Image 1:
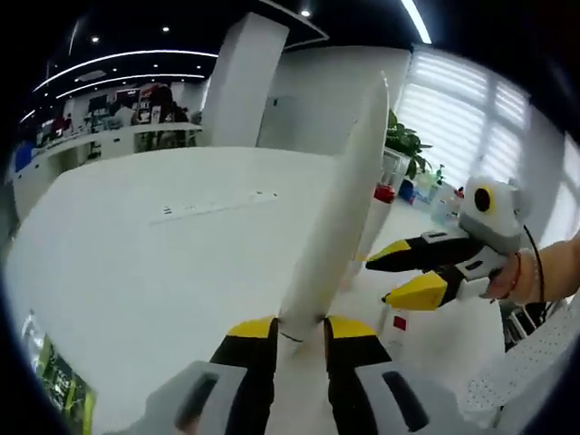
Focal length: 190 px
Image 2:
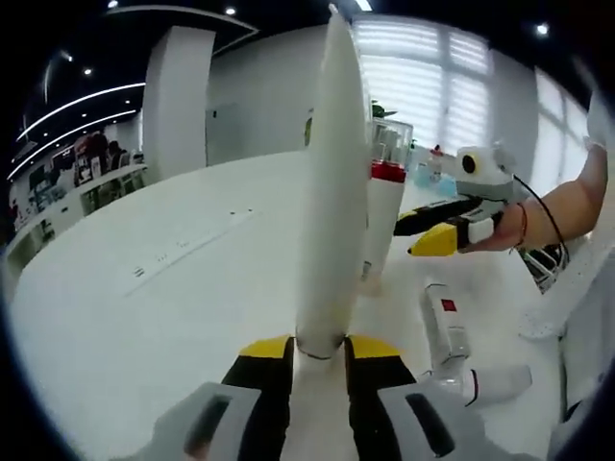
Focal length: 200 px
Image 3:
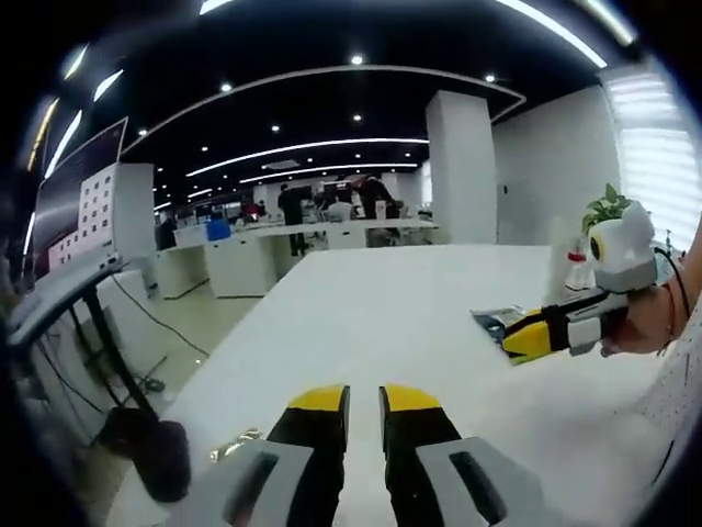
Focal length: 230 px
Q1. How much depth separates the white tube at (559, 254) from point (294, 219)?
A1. Roughly 2.645m.

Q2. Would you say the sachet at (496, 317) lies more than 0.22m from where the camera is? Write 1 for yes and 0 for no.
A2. 1

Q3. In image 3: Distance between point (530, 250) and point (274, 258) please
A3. Roughly 2.637m.

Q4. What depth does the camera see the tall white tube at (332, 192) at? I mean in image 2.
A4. Roughly 0.068m.

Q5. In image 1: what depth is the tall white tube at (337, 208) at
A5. Roughly 0.091m.

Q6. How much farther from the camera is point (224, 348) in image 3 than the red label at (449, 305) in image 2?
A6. 0.153m.

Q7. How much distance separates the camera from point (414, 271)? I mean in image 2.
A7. Roughly 0.236m.

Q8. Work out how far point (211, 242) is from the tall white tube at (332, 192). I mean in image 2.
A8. Roughly 0.247m.

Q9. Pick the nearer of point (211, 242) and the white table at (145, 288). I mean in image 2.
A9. The white table at (145, 288).

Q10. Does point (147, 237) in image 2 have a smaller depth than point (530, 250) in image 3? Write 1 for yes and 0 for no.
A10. 1

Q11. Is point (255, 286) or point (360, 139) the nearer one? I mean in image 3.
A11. Point (255, 286).

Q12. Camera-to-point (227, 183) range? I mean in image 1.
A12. Roughly 0.407m.

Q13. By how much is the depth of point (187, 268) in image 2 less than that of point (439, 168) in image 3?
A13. 2.383m.

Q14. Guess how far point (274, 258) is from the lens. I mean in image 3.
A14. Roughly 2.726m.

